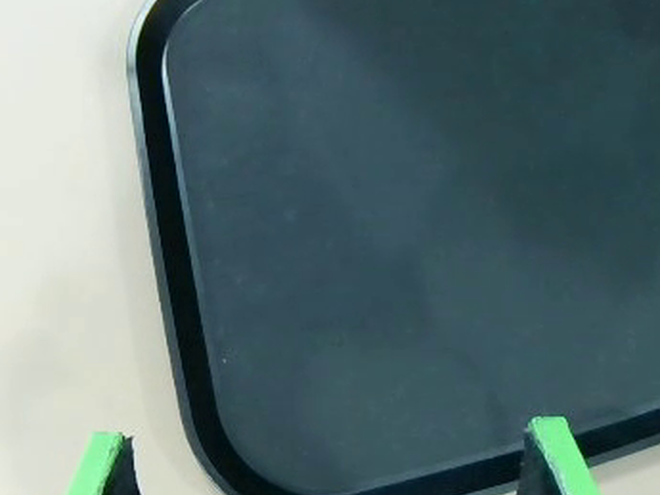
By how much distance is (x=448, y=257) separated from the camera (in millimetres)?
299

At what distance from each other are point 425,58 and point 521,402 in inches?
6.49

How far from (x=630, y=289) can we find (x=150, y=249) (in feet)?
0.719

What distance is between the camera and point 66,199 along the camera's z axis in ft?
0.952

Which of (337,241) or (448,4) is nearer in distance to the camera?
(337,241)

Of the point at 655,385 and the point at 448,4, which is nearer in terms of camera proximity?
the point at 655,385

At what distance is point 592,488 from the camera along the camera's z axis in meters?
0.114

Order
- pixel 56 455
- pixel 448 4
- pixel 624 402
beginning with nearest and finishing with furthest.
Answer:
pixel 56 455
pixel 624 402
pixel 448 4

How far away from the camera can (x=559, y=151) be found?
0.316 metres

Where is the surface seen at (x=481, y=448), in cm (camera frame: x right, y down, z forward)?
(6.4, 8.5, 28.2)

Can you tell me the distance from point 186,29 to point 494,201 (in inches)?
6.44

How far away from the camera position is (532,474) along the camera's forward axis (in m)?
0.131

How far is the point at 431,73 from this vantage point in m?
0.318

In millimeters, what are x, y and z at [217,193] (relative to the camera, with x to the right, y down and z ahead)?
(-48, -23, 294)

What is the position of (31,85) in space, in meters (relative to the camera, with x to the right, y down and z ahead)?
(-0.140, -0.077, 0.300)

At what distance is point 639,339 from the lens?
0.984 ft

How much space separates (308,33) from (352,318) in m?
0.135

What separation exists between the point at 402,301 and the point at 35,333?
0.518ft

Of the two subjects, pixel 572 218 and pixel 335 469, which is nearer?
pixel 335 469

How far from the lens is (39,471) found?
0.263 m

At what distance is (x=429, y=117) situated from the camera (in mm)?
313

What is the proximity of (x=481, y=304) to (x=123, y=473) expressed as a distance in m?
0.195

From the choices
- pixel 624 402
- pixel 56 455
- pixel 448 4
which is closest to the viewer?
pixel 56 455
